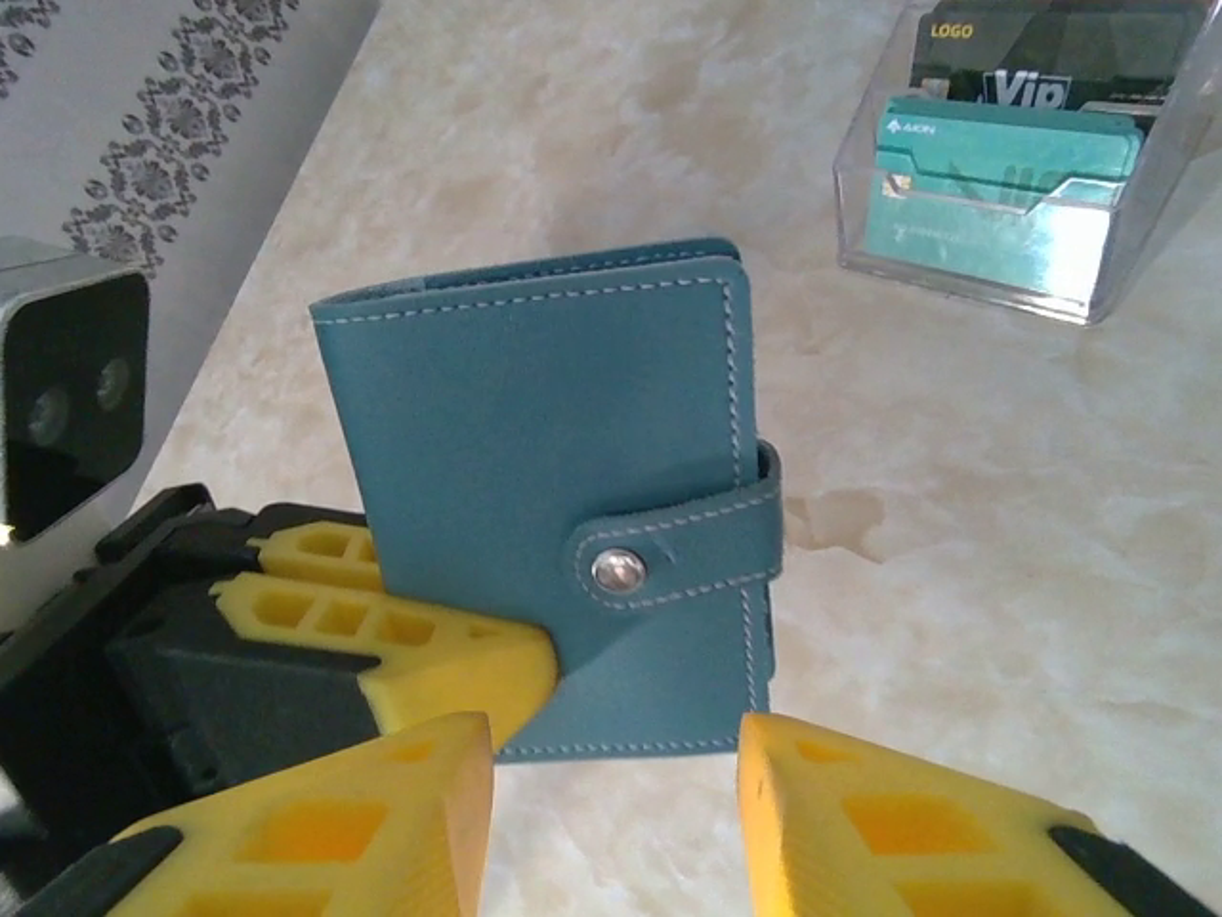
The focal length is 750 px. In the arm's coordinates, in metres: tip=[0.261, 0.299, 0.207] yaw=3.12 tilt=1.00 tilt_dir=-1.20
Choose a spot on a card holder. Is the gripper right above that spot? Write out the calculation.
Card holder: at (545, 459)
Spot straight below the gripper: (918, 792)
Error right in the picture ≈ -0.022 m
Error up in the picture ≈ 0.051 m
Picture right, in the arm's axes = (cos(yaw), sin(yaw)) = (cos(3.12), sin(3.12)) = (-1.000, 0.022)
Picture up, in the arm's axes = (-sin(yaw), cos(yaw)) = (-0.022, -1.000)
Move = error right × picture right + error up × picture up = -0.022 × (-1.000, 0.022) + 0.051 × (-0.022, -1.000) = (0.021, -0.051) m
Target = tip + move = (0.261, 0.299) + (0.021, -0.051) = (0.282, 0.248) m
Length of the move = √(0.021² + (-0.051)²) = 0.055 m
Lined up (within 0.02 m)? 0.055 ≥ 0.02, so no
